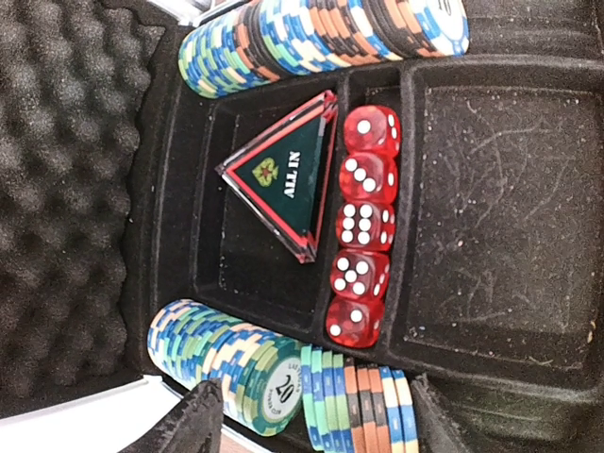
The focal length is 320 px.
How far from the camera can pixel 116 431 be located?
121 mm

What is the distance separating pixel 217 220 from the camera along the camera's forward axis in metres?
0.15

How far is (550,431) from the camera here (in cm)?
7.3

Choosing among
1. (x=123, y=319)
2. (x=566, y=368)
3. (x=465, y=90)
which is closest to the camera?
(x=566, y=368)

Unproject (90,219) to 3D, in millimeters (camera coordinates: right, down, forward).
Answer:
(-106, -8, 127)

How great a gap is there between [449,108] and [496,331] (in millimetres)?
78

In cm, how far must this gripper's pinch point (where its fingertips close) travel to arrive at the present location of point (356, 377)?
1.5

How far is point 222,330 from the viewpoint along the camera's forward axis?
0.12 metres

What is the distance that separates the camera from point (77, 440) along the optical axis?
10.1 centimetres

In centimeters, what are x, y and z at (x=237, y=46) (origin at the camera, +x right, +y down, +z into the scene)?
(-3.0, -7.6, 11.0)

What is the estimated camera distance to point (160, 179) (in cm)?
13.4

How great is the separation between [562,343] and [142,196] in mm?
184

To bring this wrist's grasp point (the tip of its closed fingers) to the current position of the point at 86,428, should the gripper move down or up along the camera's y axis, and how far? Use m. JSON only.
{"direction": "down", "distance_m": 0.040}

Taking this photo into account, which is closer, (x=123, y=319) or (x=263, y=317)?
(x=263, y=317)

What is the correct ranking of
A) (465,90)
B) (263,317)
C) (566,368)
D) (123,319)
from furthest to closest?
(123,319) → (263,317) → (465,90) → (566,368)

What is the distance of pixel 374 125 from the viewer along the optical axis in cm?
10.0

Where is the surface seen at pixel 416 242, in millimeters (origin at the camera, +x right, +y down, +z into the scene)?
(36, 2, 105)

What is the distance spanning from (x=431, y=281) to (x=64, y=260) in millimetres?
155

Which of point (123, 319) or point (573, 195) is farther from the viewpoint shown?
point (123, 319)

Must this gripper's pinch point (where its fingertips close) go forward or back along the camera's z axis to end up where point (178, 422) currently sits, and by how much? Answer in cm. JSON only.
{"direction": "back", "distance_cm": 2.8}

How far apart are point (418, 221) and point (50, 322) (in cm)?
16.3

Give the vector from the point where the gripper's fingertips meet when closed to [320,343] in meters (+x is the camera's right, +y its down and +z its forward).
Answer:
(0.002, -0.014, 0.015)

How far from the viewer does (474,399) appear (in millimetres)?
89

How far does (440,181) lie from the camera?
0.10 m

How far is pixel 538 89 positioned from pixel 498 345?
0.09 m

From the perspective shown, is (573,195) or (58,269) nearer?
(573,195)

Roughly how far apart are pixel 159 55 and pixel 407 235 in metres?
0.16
